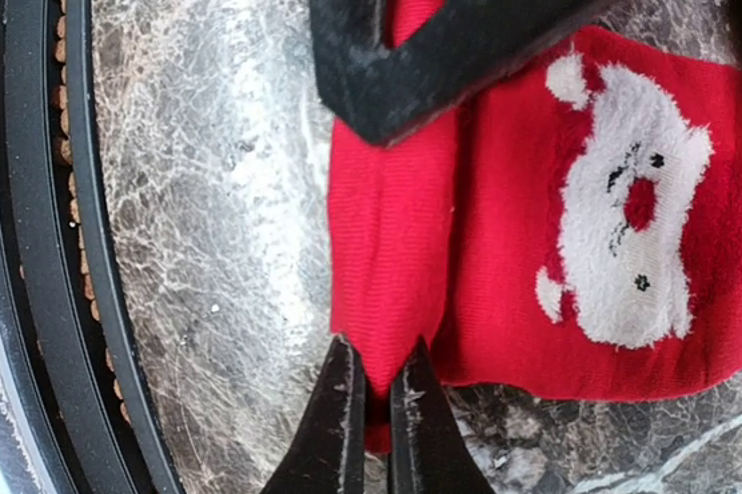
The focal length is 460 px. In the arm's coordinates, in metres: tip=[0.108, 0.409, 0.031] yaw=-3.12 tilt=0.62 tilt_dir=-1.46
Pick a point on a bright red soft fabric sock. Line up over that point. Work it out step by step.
Bright red soft fabric sock: pixel (571, 232)
Going straight down, the gripper lands at: (381, 321)
Gap right in the image ~ 0.041 m
Gap up in the image ~ 0.021 m
Image right, in the arm's axes = (cos(yaw), sin(yaw)) = (cos(-3.12), sin(-3.12)) = (-1.000, -0.022)
Image up, in the arm's axes = (-sin(yaw), cos(yaw)) = (0.022, -1.000)
Move = gap right * image right + gap up * image up = 0.041 * (-1.000, -0.022) + 0.021 * (0.022, -1.000) = (-0.041, -0.022) m
Goal = tip + move = (0.108, 0.409) + (-0.041, -0.022) = (0.067, 0.387) m
Length of the move = sqrt((-0.041)**2 + (-0.022)**2) = 0.047 m
Lined up before the move (within 0.02 m)? 0.047 >= 0.02, so no
